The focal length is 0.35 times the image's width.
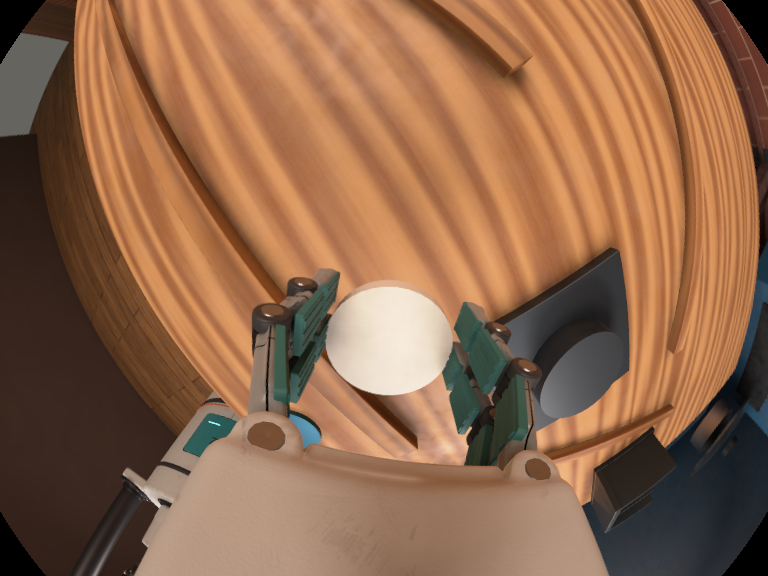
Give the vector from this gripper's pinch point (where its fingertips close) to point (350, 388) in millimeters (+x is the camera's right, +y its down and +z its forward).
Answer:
(-44, 89, 144)

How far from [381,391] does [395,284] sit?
73 mm

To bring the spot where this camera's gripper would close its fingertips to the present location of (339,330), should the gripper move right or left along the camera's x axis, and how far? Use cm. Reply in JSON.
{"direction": "left", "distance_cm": 3.1}

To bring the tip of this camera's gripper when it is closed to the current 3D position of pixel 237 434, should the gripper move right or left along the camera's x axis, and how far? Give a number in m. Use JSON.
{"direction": "left", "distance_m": 0.034}

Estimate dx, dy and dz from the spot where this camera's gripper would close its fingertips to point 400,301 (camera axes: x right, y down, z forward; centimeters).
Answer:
(0.4, -1.9, -0.1)

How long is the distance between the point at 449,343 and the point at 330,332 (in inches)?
2.77

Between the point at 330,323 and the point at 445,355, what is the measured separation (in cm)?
7.1

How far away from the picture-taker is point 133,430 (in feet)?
4.440

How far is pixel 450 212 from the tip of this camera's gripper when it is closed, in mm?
153

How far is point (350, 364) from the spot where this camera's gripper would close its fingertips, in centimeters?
3.6

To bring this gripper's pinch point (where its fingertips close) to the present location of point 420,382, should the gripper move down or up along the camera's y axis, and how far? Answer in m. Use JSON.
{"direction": "down", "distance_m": 0.034}

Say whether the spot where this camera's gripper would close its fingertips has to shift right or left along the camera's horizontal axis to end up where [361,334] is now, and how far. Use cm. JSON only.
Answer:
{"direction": "left", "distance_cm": 1.8}

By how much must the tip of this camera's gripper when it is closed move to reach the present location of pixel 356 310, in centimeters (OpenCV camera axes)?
(-2.0, -1.4, 0.1)

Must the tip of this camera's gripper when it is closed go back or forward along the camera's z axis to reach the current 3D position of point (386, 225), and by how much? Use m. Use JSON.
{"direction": "forward", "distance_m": 0.108}

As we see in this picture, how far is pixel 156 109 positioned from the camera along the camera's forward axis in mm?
195

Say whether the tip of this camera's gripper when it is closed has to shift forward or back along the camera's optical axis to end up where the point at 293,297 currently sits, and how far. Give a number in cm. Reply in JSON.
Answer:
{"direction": "back", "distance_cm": 3.7}

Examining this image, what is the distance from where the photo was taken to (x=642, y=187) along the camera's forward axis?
0.214 m

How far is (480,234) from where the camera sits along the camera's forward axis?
25.2 cm

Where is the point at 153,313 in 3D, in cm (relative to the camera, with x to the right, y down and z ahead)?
(-148.7, 16.5, 127.2)

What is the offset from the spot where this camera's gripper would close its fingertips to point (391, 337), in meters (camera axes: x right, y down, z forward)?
(-0.001, 0.002, 0.006)
